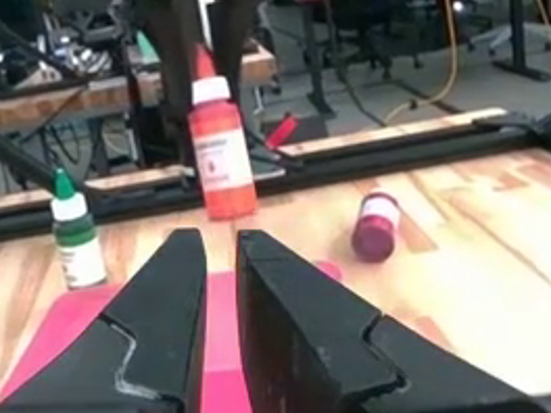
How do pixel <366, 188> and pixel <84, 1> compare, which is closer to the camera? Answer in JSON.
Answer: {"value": "pixel <84, 1>"}
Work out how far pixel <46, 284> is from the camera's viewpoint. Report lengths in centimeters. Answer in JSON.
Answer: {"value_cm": 62.7}
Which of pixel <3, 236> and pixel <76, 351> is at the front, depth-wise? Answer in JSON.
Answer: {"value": "pixel <76, 351>"}
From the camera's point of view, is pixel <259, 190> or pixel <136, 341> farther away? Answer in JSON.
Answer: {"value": "pixel <259, 190>"}
